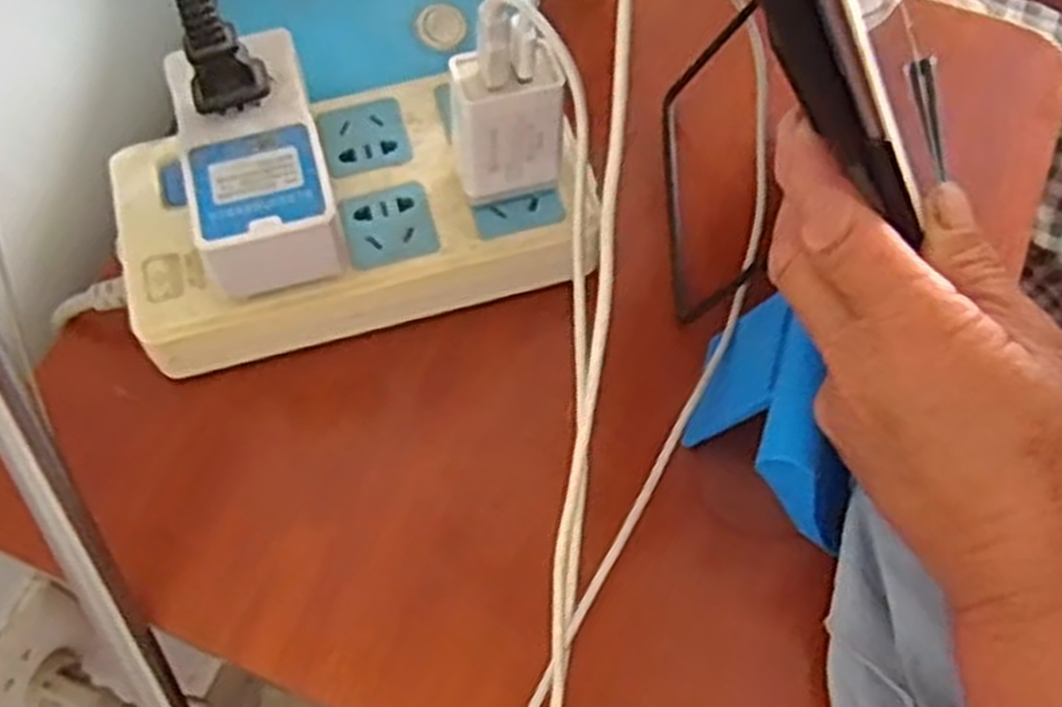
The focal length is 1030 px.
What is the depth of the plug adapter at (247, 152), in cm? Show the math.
Opposite edges: (240, 37), (296, 286)
Actual size ≈ 9.3 cm
Size in the image = sqrt((296 - 240)^2 + (286 - 37)^2) = 255 px
Distance from the camera = focal length * actual size / size in the image = 1030 * 9.3 / 255 = 37.6 cm
